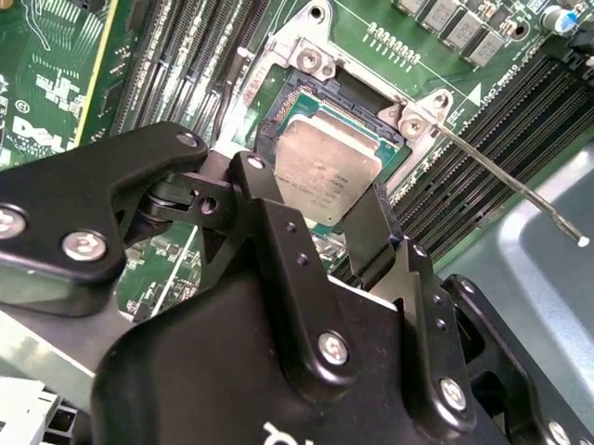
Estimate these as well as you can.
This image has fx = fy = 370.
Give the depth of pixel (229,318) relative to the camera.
6.8 cm
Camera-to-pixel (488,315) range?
11.4 cm
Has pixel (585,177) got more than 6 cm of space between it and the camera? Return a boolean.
true
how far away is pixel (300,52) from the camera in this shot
12.6 cm
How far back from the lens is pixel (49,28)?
12.7 cm
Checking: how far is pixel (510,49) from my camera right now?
12.7 cm
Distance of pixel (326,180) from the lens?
15.3 cm
